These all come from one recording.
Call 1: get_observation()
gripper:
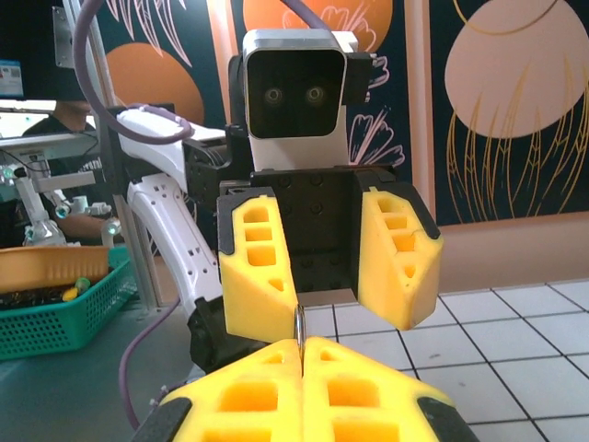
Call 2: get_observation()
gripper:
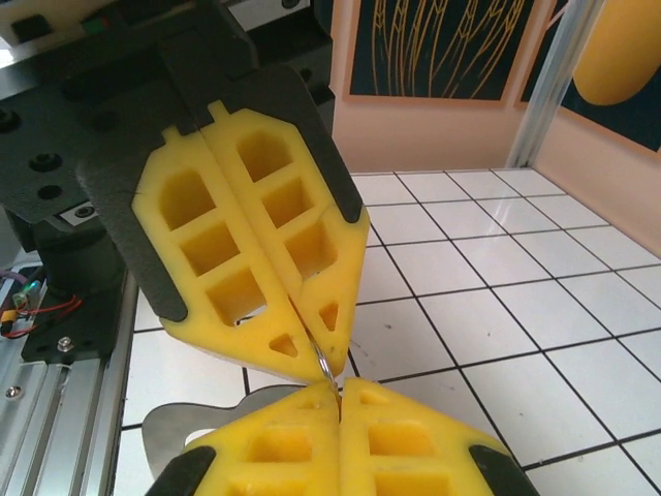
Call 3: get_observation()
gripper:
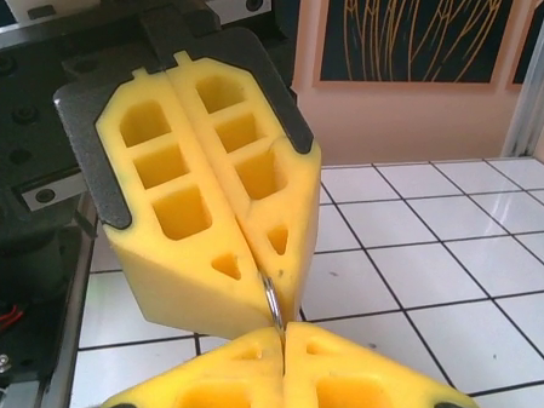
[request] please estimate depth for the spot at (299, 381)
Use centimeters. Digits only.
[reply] 7.0
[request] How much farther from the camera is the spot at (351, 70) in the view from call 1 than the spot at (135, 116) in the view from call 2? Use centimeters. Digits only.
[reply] 7.0
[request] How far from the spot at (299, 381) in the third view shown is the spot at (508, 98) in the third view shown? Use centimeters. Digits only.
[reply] 88.9
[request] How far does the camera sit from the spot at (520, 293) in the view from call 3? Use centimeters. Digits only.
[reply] 50.3
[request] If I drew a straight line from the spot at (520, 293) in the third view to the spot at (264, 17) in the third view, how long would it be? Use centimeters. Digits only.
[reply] 46.4
